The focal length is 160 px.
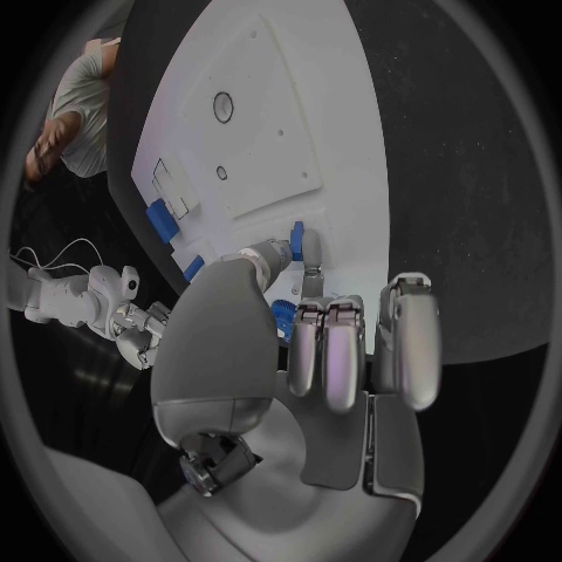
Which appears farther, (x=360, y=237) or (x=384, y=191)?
(x=360, y=237)

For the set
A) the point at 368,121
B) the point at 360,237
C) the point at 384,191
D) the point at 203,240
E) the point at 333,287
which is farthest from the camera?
the point at 203,240

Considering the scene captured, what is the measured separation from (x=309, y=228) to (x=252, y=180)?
0.199 feet

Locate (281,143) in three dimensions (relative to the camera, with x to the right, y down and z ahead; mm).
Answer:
(-1, -81, 100)

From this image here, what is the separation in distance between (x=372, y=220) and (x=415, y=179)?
0.043m

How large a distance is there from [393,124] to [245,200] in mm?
133

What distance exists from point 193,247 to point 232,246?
82 millimetres

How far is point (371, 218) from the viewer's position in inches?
4.45

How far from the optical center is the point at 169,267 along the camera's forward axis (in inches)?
15.86

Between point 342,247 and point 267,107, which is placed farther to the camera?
point 342,247

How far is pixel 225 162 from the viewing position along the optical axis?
12.5cm

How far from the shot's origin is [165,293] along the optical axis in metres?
0.841

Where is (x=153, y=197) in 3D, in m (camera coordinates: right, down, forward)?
(-0.228, -0.120, 0.212)

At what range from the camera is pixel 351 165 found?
0.096 metres

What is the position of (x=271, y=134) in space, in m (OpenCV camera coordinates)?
(-0.009, -0.087, 0.097)

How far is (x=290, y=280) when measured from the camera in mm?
192

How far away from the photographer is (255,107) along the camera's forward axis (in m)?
0.088

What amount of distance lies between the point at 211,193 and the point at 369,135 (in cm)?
16.3

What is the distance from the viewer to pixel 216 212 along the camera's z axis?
0.587 feet

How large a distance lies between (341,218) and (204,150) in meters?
0.140

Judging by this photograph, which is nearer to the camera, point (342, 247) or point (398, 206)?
point (398, 206)

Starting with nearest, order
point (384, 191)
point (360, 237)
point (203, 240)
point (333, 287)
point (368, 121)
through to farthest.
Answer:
point (368, 121)
point (384, 191)
point (360, 237)
point (333, 287)
point (203, 240)

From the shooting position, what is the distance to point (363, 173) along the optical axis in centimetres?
9.6
